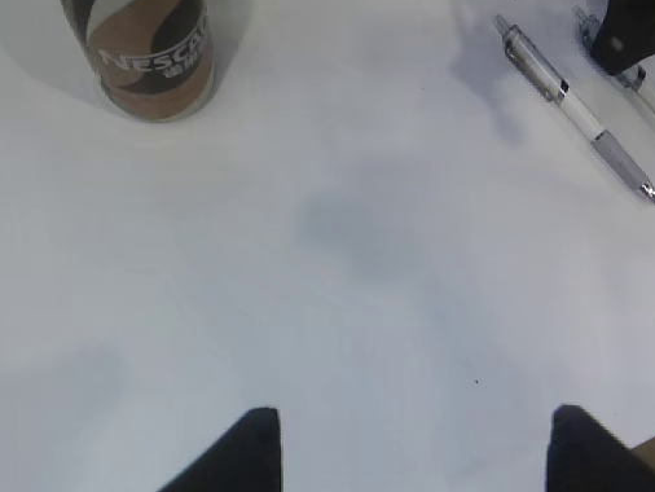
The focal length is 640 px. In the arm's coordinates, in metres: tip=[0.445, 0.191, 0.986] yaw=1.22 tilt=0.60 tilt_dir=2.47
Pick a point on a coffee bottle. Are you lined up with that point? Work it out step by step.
Coffee bottle: pixel (150, 53)
Where the gripper would land, going straight down: (319, 427)
Offset right in the picture: about -0.083 m
Offset up in the picture: about 0.156 m
Picture right, in the arm's axes = (cos(yaw), sin(yaw)) = (cos(1.22), sin(1.22)) = (0.344, 0.939)
Picture up, in the arm's axes = (-sin(yaw), cos(yaw)) = (-0.939, 0.344)
Move = offset right * picture right + offset up * picture up = -0.083 * (0.344, 0.939) + 0.156 * (-0.939, 0.344) = (-0.175, -0.024) m
New position = tip + move = (0.445, 0.191) + (-0.175, -0.024) = (0.270, 0.167) m
Distance to move = sqrt((-0.175)^2 + (-0.024)^2) = 0.177 m
Lined up (within 0.02 m)? 0.177 >= 0.02, so no
